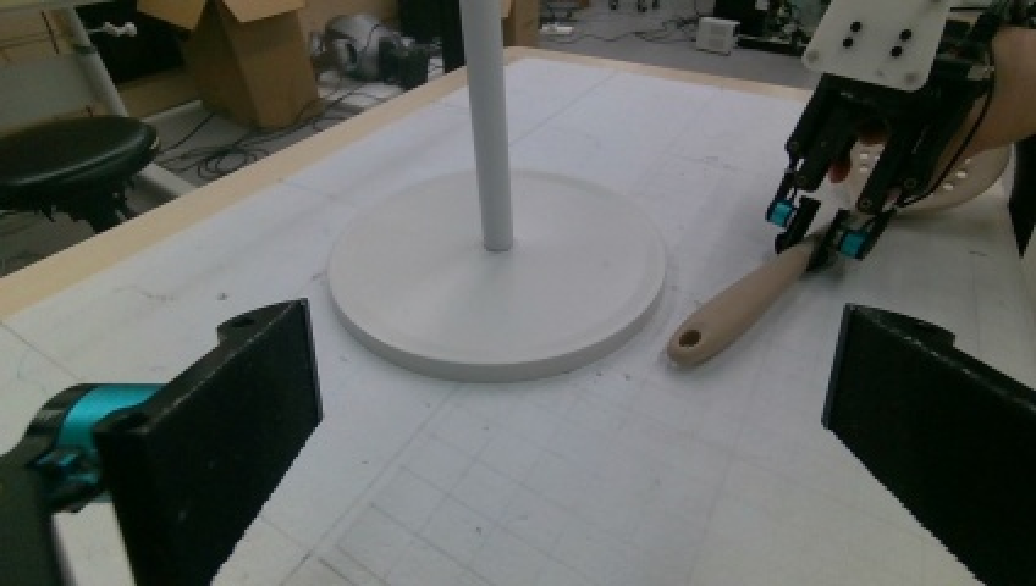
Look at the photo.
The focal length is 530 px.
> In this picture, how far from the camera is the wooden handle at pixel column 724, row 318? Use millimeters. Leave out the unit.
272
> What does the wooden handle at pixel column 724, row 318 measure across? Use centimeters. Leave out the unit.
2.3
